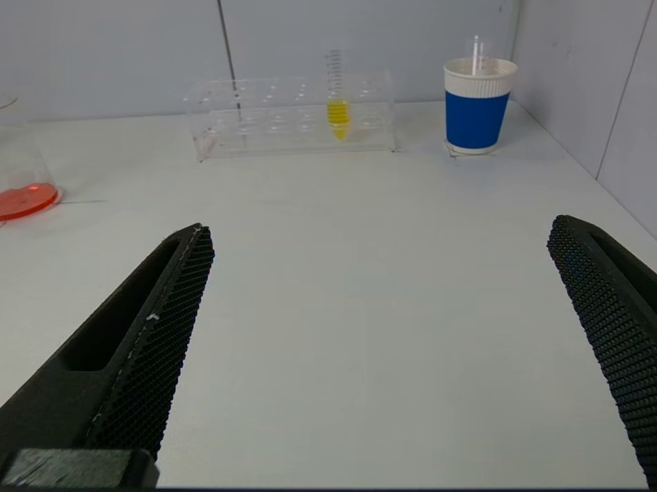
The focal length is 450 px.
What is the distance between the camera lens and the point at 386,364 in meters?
0.28

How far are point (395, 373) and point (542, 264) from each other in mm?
160

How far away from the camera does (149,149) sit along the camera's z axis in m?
0.58

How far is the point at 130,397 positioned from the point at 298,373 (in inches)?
8.15

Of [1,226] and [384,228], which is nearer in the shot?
[384,228]

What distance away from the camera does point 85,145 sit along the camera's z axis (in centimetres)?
61.1

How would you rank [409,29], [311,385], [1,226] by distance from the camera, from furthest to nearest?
[409,29] → [1,226] → [311,385]

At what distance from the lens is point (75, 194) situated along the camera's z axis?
495 mm

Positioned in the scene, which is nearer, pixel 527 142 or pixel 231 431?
pixel 231 431

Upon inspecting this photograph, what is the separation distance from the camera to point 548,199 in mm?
424

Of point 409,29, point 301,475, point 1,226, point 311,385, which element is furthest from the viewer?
point 409,29

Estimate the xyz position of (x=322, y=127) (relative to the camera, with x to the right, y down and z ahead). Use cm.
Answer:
(-0.7, -14.1, 53.8)

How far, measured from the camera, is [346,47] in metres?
0.63

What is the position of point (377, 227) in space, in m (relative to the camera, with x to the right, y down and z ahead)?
(0.044, -0.017, 0.402)

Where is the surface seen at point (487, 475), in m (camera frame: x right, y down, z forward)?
(0.078, 0.113, 0.216)

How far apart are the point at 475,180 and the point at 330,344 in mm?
264

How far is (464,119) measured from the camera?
1.585 feet

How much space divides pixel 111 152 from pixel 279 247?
1.078 feet

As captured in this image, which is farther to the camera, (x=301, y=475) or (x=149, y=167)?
(x=149, y=167)

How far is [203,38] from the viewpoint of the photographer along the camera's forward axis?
0.63m

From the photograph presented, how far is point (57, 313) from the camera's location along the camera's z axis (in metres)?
0.34

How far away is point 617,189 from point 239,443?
0.40 metres

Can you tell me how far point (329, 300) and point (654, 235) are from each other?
10.98 inches
